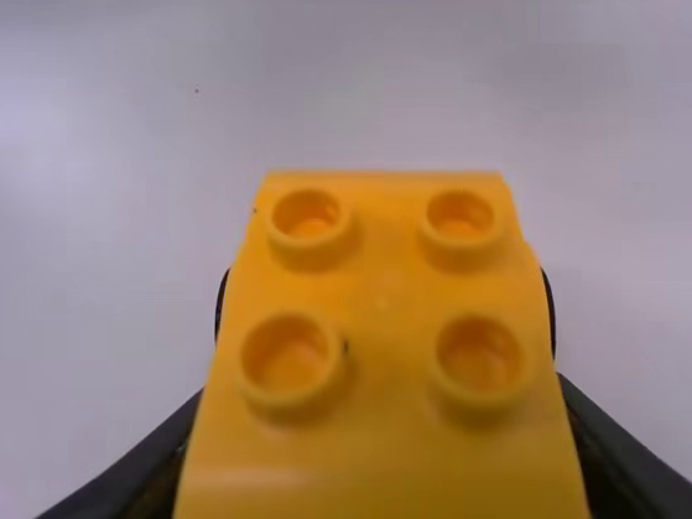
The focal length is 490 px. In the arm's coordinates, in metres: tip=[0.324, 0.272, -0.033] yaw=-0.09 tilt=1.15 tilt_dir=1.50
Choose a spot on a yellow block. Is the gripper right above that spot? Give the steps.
Yellow block: at (381, 385)
Spot straight below the gripper: (388, 405)
Gap right in the image ~ 0.001 m
Gap up in the image ~ -0.011 m (measured parallel to the ground, though from here the point appears above the landing spot)
Image right, in the arm's axes = (cos(yaw), sin(yaw)) = (cos(-0.09), sin(-0.09)) = (0.996, -0.090)
Image up, in the arm's axes = (-sin(yaw), cos(yaw)) = (0.090, 0.996)
Move = gap right * image right + gap up * image up = 0.001 * (0.996, -0.090) + (-0.011) * (0.090, 0.996) = (0.000, -0.011) m
Goal = tip + move = (0.324, 0.272) + (0.000, -0.011) = (0.324, 0.261) m
Distance to move = sqrt(0.000**2 + (-0.011)**2) = 0.011 m
Lined up (within 0.02 m)? 0.011 < 0.02, so yes
